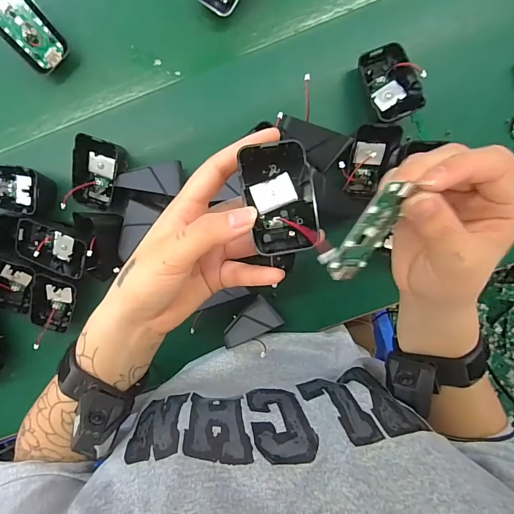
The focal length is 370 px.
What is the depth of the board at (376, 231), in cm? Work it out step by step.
Edge pixels: (414, 183), (330, 277)
Actual size: about 7.0 cm
Size in the image = sqrt((414 - 330)^2 + (277 - 183)^2) = 126 px
Distance from the camera = focal length * actual size / size in the image = 370 * 7.0 / 126 = 20.6 cm
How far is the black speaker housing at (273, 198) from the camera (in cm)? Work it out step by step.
Edge pixels: (271, 143), (290, 253)
Actual size: about 7.2 cm
Size in the image = sqrt((290 - 271)^2 + (253 - 143)^2) = 112 px
Distance from the camera = focal length * actual size / size in the image = 370 * 7.2 / 112 = 23.8 cm
